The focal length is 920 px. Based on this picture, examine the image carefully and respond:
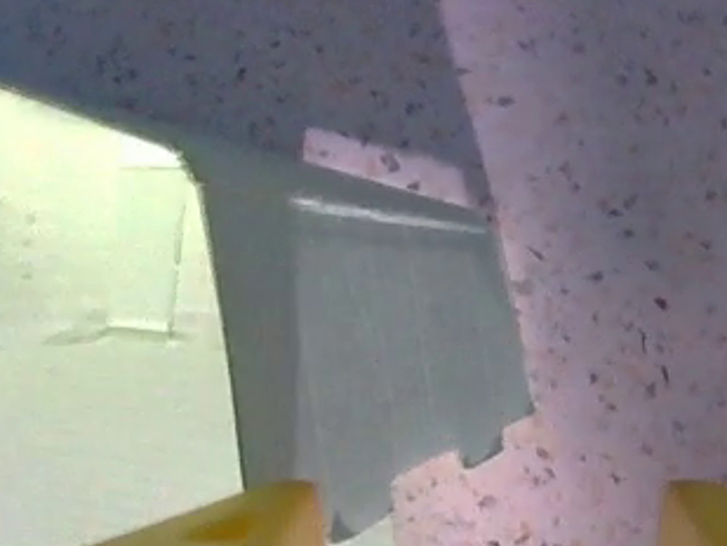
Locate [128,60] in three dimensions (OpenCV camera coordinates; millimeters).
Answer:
(-57, -53, 231)

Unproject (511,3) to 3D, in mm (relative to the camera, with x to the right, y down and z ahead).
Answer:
(32, -58, 191)

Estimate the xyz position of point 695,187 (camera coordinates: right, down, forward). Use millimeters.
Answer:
(65, -17, 173)

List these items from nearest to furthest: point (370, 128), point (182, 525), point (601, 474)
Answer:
point (182, 525)
point (601, 474)
point (370, 128)

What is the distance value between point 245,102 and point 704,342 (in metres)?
0.12

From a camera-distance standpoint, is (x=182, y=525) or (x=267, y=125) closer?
(x=182, y=525)

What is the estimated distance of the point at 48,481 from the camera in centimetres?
23.1

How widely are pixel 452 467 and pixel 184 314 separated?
71mm

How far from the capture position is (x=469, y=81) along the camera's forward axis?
194mm

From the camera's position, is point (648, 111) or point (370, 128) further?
point (370, 128)

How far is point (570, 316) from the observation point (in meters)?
0.18

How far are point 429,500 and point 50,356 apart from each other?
0.10 metres

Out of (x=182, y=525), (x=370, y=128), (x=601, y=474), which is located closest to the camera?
(x=182, y=525)

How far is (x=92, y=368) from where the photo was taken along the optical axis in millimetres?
227

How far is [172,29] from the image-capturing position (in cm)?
22.6

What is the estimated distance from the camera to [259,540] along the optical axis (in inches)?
3.16

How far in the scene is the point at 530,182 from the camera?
187 mm

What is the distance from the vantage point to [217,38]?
221 millimetres

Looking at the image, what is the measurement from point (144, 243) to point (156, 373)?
3.0cm

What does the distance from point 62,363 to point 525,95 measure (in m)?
0.13

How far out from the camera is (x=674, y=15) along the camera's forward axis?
0.18 m

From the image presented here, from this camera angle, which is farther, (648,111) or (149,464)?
(149,464)

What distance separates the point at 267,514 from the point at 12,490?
0.17m
